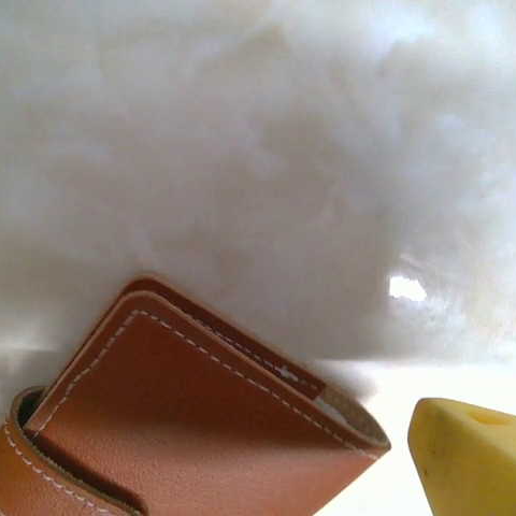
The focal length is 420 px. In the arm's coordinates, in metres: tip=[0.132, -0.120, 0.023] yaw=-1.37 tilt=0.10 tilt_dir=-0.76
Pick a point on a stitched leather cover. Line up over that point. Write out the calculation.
Stitched leather cover: pixel (173, 416)
Spot straight below the gripper: (199, 415)
Gap right in the image ≈ -0.005 m
Gap up in the image ≈ 0.005 m
Image right, in the arm's axes = (cos(yaw), sin(yaw)) = (cos(-1.37), sin(-1.37)) = (0.199, -0.980)
Image up, in the arm's axes = (-sin(yaw), cos(yaw)) = (0.980, 0.199)
Move = gap right × image right + gap up × image up = -0.005 × (0.199, -0.980) + 0.005 × (0.980, 0.199) = (0.004, 0.006) m
Target = tip + move = (0.132, -0.120) + (0.004, 0.006) = (0.136, -0.114) m
Length of the move = √(0.004² + 0.006²) = 0.007 m
Already lined up (within 0.02 m)? 0.007 < 0.02, so yes
